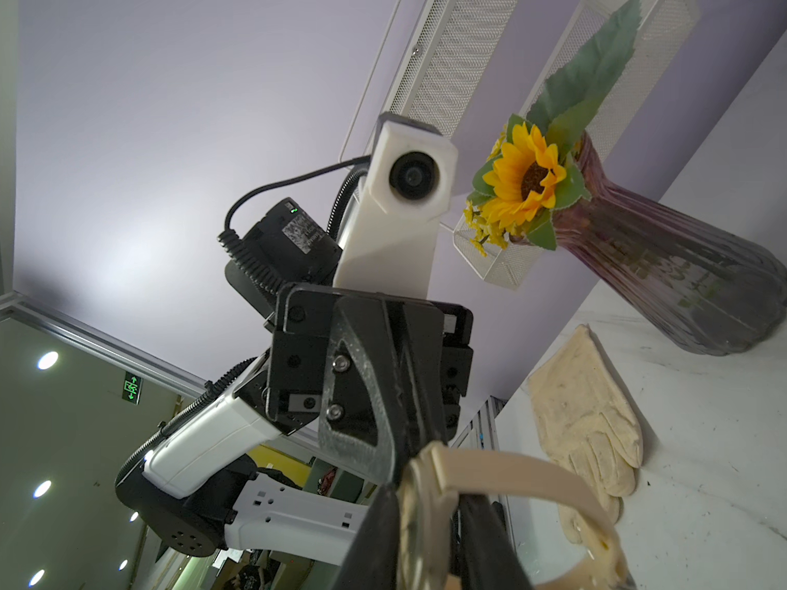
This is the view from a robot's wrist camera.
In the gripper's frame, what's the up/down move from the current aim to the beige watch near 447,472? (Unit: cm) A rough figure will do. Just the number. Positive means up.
2
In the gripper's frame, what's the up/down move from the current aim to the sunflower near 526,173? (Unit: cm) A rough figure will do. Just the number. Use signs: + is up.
5
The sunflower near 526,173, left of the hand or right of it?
right
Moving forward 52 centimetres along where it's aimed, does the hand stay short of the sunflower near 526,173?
No
